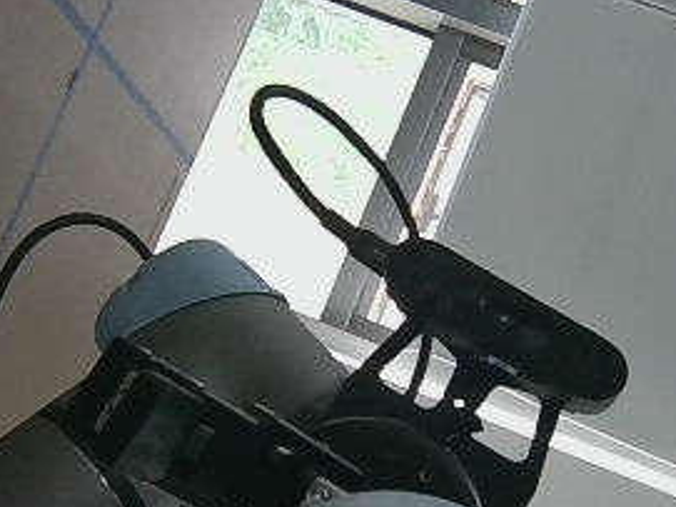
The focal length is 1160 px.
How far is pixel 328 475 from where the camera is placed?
275mm

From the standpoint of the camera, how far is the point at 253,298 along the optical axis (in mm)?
495

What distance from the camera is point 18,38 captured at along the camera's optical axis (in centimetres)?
88.0

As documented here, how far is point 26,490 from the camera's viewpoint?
44.7 cm

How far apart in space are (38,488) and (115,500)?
0.03 metres

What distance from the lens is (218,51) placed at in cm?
133.0

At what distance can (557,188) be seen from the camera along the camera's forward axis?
90.63 inches

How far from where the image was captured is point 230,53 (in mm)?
1372

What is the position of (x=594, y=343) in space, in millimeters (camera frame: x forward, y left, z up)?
(364, -81, -28)

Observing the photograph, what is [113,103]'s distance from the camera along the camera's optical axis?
1.09m

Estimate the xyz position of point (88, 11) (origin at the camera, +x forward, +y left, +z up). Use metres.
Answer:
(0.978, 0.207, 0.200)

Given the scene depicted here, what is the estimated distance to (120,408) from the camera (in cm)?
27.1

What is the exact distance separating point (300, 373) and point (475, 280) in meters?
0.13

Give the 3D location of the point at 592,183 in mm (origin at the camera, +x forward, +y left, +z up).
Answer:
(2293, -503, 137)
